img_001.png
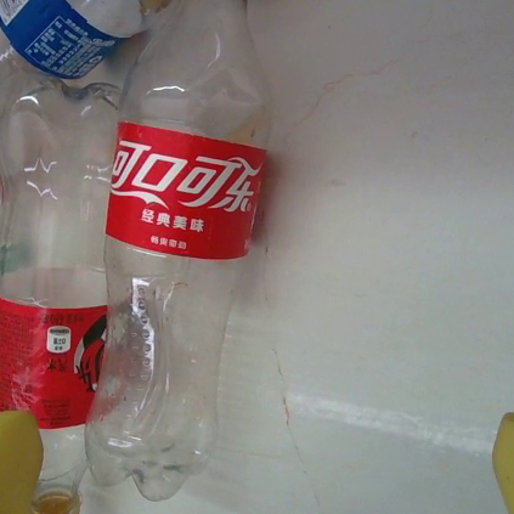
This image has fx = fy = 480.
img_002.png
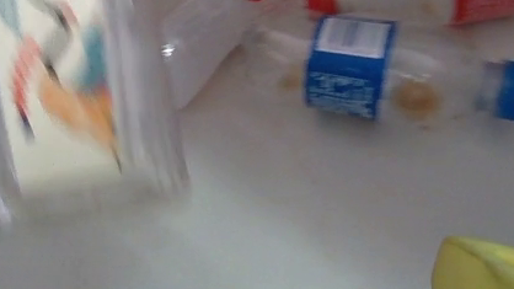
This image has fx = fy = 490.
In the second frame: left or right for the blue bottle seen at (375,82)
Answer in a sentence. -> Horizontally, the blue bottle seen at (375,82) is offset from the gripper to the right.
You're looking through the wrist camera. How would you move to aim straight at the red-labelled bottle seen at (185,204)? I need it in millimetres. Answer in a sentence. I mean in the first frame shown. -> For a straight-on approach to the red-labelled bottle seen at (185,204), shift the end effector 30 millimetres left and 13 millimetres up.
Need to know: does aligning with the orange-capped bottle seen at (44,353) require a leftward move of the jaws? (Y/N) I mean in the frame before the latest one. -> Y
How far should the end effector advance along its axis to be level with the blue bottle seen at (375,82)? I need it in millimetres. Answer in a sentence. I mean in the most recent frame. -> Moving straight along its axis, the tool tip reaches the level of the blue bottle seen at (375,82) after 157 millimetres.
